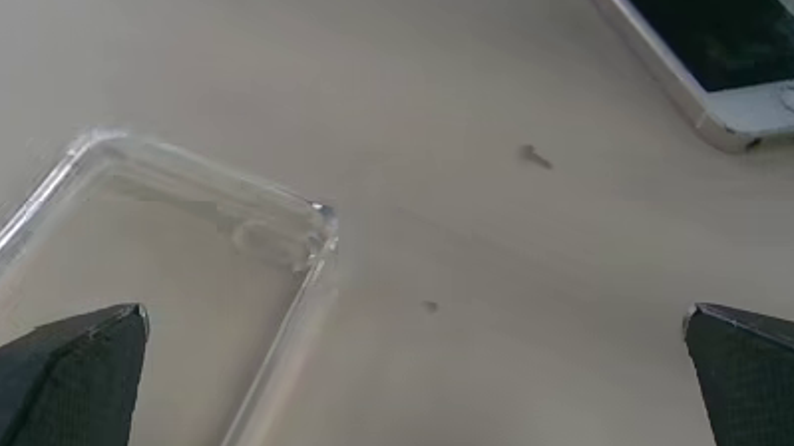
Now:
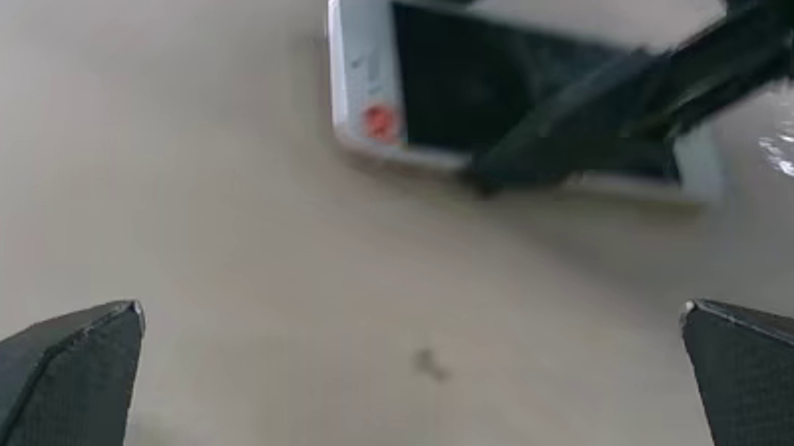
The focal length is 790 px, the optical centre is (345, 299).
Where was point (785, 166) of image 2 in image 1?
out of view
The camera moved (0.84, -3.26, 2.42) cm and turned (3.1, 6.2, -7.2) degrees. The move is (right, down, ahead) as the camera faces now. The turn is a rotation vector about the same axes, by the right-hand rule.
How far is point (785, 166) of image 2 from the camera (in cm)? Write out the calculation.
Same point in image 1: out of view, so can't triangulate
Estimated depth ≈ 25.9 cm
